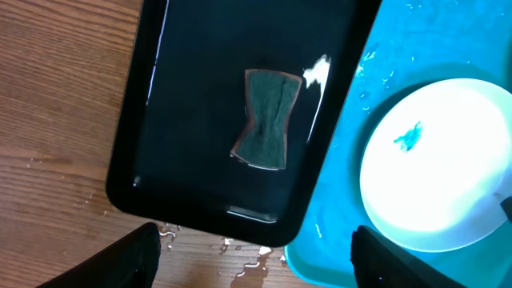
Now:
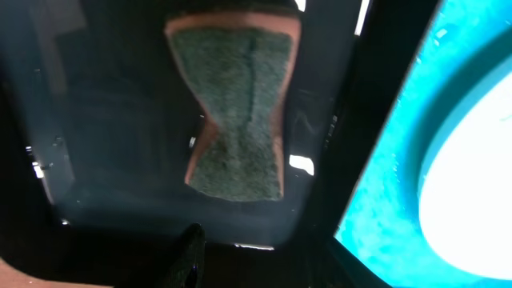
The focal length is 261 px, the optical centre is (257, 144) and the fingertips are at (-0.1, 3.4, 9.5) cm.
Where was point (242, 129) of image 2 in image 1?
[272, 121]
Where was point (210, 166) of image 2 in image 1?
[251, 141]
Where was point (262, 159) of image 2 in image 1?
[278, 142]
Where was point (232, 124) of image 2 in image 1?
[268, 117]
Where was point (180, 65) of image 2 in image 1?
[247, 87]
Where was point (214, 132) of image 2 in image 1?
[256, 122]
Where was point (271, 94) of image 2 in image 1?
[287, 107]
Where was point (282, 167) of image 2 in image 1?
[286, 151]
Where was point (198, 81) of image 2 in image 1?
[256, 94]
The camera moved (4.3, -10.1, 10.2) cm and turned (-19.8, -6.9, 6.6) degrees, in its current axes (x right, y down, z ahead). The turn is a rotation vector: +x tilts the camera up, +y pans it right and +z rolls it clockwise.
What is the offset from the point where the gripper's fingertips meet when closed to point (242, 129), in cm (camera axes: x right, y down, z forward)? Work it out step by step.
Match in image 1: (272, 121)
Lens distortion: small
With the camera's turn undone = (272, 121) rotated by (19.8, 6.9, -6.6) degrees = (299, 18)
Shift in y = 18 − 129 = -111 px
Pixels from centre = 18 − 144 = -126 px
Depth = (focal length × move down − pixels from centre × move ahead) / shift = (261 × (-10.1) − (-126) × 10.2) / (-111) = (-2636.1 − (-1285.2)) / (-111) = -1350.9 / (-111) = 12.2 cm
Right of the camera = (x − centre x) × depth / focal length = (242 − 257) × 12.2 / 261 = -0.7 cm
Down from the camera = (y − centre y) × depth / focal length = (129 − 144) × 12.2 / 261 = -0.7 cm
Offset = (right, down, depth) − fingertips = (-0.7, -0.7, 12.2) − (-0.1, 3.4, 9.5) = (-0.6, -4.1, 2.7) cm
Between the fingers? no
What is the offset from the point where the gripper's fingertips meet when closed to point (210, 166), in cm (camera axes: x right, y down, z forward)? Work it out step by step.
Match in image 1: (251, 141)
Lens distortion: small
With the camera's turn undone = (251, 141) rotated by (19.8, 6.9, -6.6) degrees = (278, 45)
Shift in y = 45 − 166 = -121 px
Pixels from centre = 45 − 144 = -99 px
Depth = (focal length × move down − pixels from centre × move ahead) / shift = (261 × (-10.1) − (-99) × 10.2) / (-121) = (-2636.1 − (-1009.8)) / (-121) = -1626.3 / (-121) = 13.4 cm
Right of the camera = (x − centre x) × depth / focal length = (210 − 257) × 13.4 / 261 = -2.4 cm
Down from the camera = (y − centre y) × depth / focal length = (166 − 144) × 13.4 / 261 = 1.1 cm
Offset = (right, down, depth) − fingertips = (-2.4, 1.1, 13.4) − (-0.1, 3.4, 9.5) = (-2.3, -2.3, 3.9) cm
Between the fingers? no
